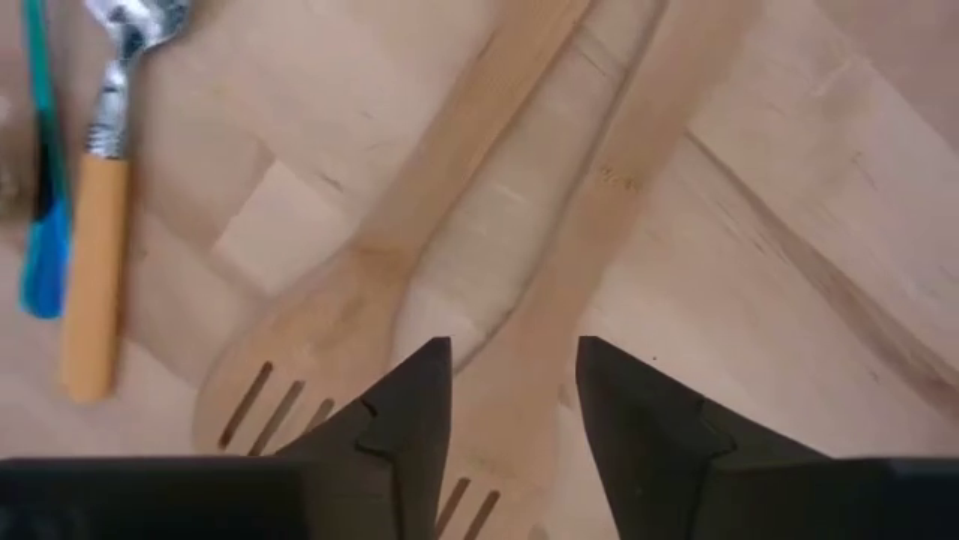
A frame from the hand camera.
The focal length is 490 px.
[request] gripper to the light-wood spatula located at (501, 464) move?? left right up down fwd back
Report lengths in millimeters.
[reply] 1 left, 71 down, 44 forward
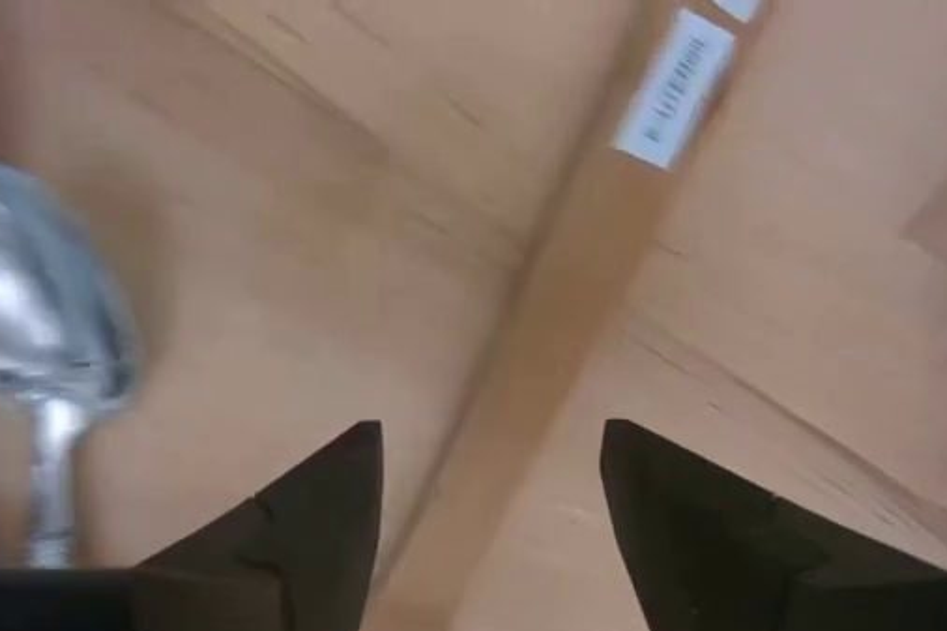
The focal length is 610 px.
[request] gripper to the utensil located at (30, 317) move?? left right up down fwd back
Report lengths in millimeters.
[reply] 90 left, 19 up, 14 forward
